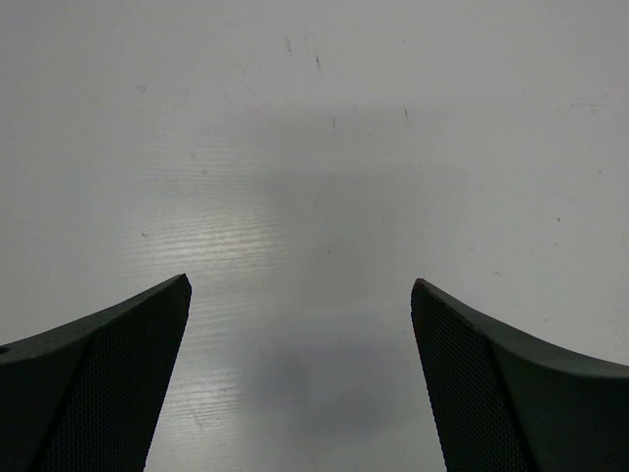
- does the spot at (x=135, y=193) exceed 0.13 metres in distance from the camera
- yes
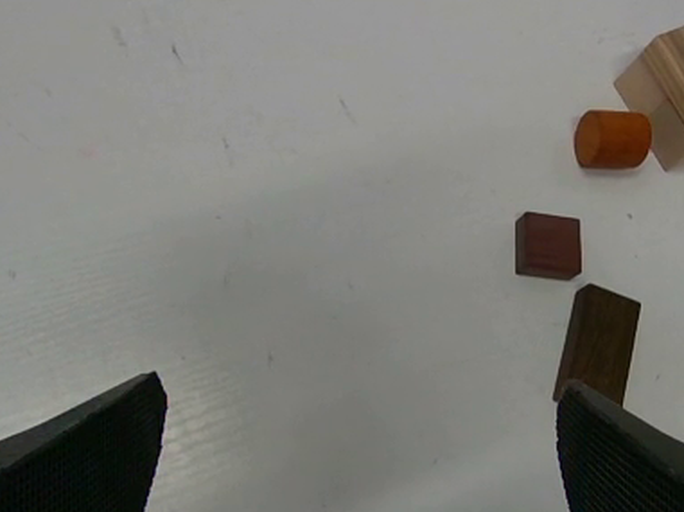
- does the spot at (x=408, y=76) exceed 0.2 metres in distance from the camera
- yes
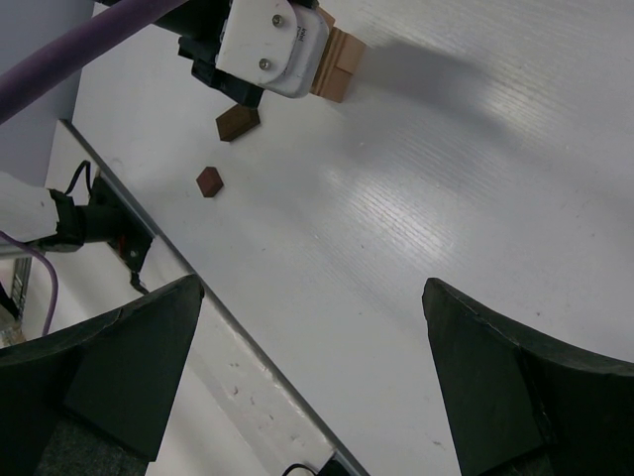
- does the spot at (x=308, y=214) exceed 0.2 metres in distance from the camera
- yes
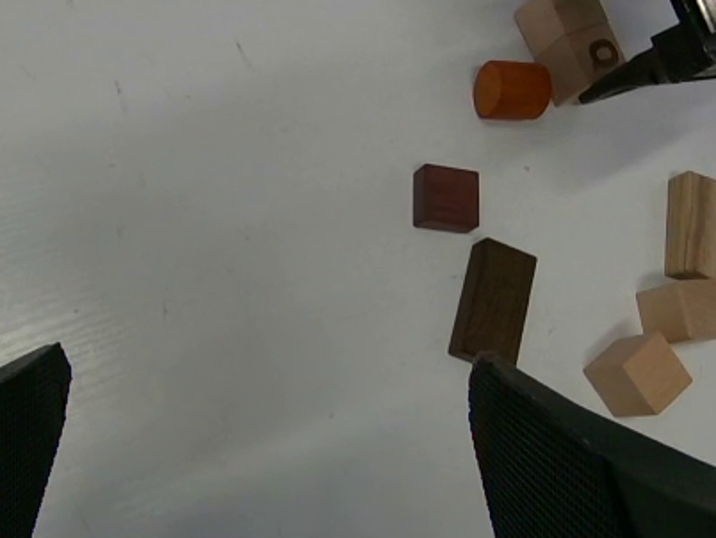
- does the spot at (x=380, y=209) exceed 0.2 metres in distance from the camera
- yes
